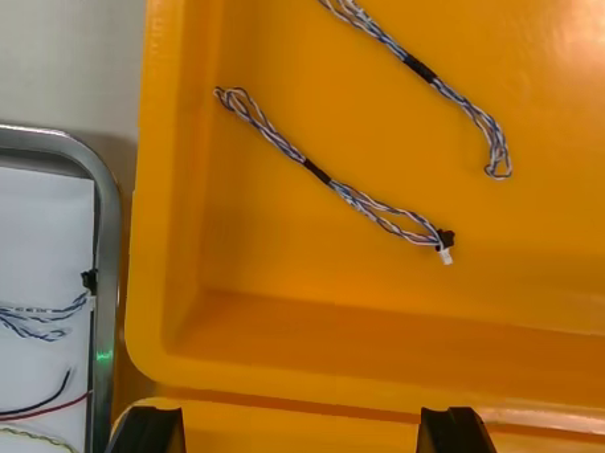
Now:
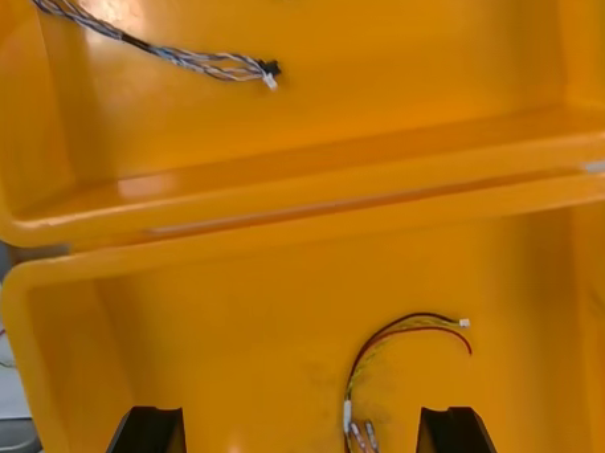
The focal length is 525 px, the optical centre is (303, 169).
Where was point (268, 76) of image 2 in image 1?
[445, 250]
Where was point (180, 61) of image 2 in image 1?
[355, 203]
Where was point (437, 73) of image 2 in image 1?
[598, 289]
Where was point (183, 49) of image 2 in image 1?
[362, 192]
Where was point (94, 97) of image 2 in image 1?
[251, 209]
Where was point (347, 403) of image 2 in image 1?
out of view
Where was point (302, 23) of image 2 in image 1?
[492, 205]
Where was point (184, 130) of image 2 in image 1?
[335, 269]
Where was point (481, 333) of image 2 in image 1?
out of view
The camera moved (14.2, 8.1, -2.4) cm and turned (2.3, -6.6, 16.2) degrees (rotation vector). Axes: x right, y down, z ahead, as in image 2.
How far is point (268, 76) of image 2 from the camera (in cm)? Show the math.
Match in image 1: (445, 250)
Lens distortion: small
Corrected for the turn = (445, 250) rotated by (-2.3, 6.6, -16.2) degrees = (534, 222)
Shift in x = 534 − 268 = 266 px
Pixels from centre = 534 − 303 = 231 px
Depth = (focal length × move right − pixels from centre × move ahead) ÷ shift = (525 × 14.2 − 231 × (-2.4)) ÷ 266 = (7455 − (-554.4)) ÷ 266 = 8009.4 ÷ 266 = 30.1 cm
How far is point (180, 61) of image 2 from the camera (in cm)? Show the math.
Match in image 1: (355, 203)
Lens distortion: small
Corrected for the turn = (355, 203) rotated by (-2.3, 6.6, -16.2) degrees = (427, 200)
Shift in x = 427 − 180 = 247 px
Pixels from centre = 427 − 303 = 124 px
Depth = (focal length × move right − pixels from centre × move ahead) ÷ shift = (525 × 14.2 − 124 × (-2.4)) ÷ 247 = (7455 − (-297.6)) ÷ 247 = 7752.6 ÷ 247 = 31.4 cm
